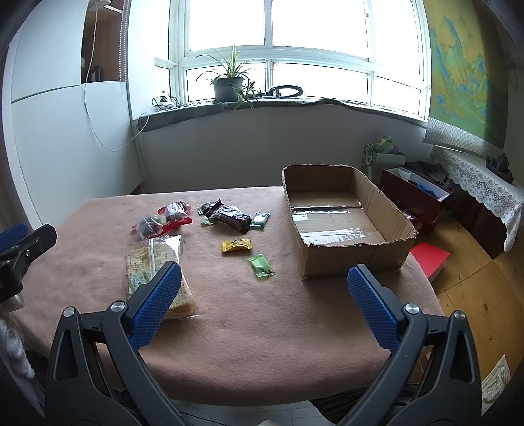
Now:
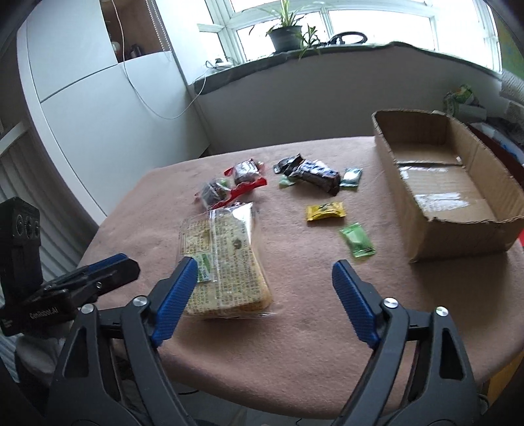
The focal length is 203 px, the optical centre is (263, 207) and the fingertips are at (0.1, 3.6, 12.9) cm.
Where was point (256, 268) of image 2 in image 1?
[184, 282]
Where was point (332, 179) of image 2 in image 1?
[243, 220]
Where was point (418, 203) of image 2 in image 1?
[301, 237]
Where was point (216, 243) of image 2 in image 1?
[154, 263]
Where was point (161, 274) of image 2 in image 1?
[106, 290]
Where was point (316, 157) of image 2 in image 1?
[233, 203]
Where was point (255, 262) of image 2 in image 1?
[183, 277]
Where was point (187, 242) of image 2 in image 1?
[131, 262]
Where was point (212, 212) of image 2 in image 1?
[150, 240]
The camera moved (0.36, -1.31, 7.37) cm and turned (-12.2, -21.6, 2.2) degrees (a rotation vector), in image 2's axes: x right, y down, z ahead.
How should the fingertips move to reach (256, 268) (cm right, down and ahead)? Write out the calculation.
Match in image 1: (184, 282)
Lens distortion: too large to triangulate
Depth by eye ~ 16.7 cm
Right of the camera ~ -0.6 cm
Down from the camera ~ 5.3 cm
Offset = (right, down, depth) - fingertips = (-0.6, 5.3, 16.7) - (0.1, 3.6, 12.9) = (-0.7, 1.7, 3.8) cm
If I closed now, would that point be between the fingertips? no
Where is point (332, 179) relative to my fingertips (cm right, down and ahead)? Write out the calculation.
Match in image 1: (243, 220)
Lens distortion: too large to triangulate
Depth by eye ~ 25.8 cm
Right of the camera ~ 9.3 cm
Down from the camera ~ -3.8 cm
Offset = (right, down, depth) - fingertips = (9.3, -3.8, 25.8) - (0.1, 3.6, 12.9) = (9.2, -7.4, 12.9) cm
If I closed now, would that point be between the fingertips? no
